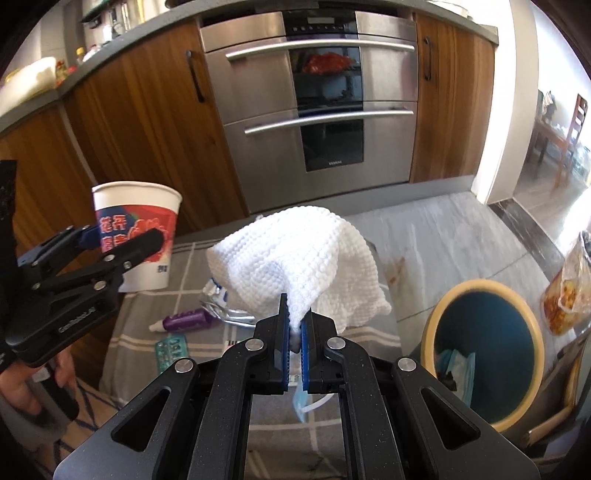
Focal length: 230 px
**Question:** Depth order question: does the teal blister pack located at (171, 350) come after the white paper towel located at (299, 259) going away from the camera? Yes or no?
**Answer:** Yes

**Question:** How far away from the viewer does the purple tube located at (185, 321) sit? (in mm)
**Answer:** Depth: 336 millimetres.

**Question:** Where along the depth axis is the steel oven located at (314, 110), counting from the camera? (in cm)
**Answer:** Around 53.1 centimetres.

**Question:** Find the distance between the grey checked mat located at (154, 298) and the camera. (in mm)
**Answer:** 403 millimetres, roughly.

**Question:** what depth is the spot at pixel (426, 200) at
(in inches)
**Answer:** Close to 33.1 inches.

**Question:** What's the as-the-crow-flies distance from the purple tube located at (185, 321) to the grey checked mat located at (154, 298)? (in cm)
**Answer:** ~13.0 centimetres

